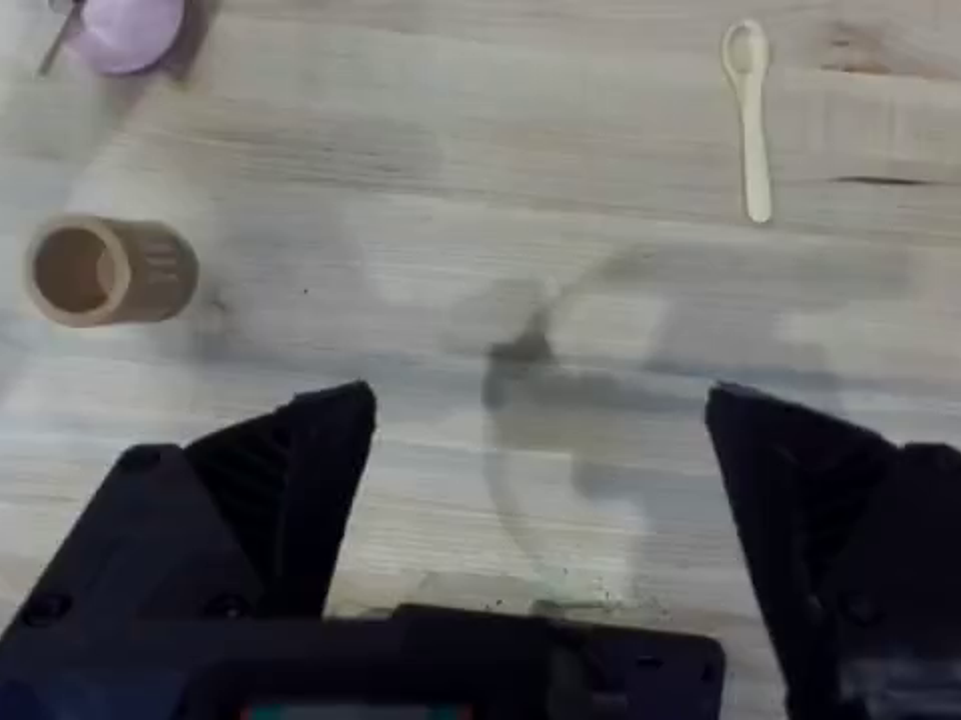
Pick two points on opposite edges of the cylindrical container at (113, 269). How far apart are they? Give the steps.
Real size ≈ 5.4 cm
Edge pixels: (112, 219), (112, 323)
Apparent size = 323 - 219 = 104 px
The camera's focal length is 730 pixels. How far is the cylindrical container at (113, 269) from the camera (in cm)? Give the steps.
Depth = focal length * real size / apparent size = 730 * 5.4 / 104 = 37.9 cm
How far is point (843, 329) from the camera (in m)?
0.421
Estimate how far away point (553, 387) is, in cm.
43.0
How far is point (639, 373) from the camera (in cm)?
42.8
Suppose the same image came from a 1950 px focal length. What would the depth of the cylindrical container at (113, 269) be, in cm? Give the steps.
Depth = focal length * real size / apparent size = 1950 * 5.4 / 104 = 101.2 cm
